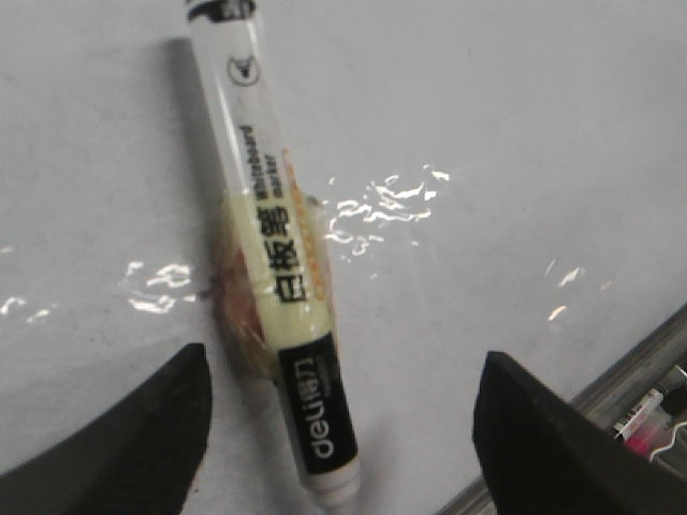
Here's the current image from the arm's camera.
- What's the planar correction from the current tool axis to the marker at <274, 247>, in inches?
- The alignment correction needed for the marker at <274, 247> in gripper coordinates is 0.6 inches to the left and 1.1 inches up.
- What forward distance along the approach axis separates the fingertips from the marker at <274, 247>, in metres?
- Only counting the approach direction, the marker at <274, 247> is forward of the fingertip plane by 0.010 metres.
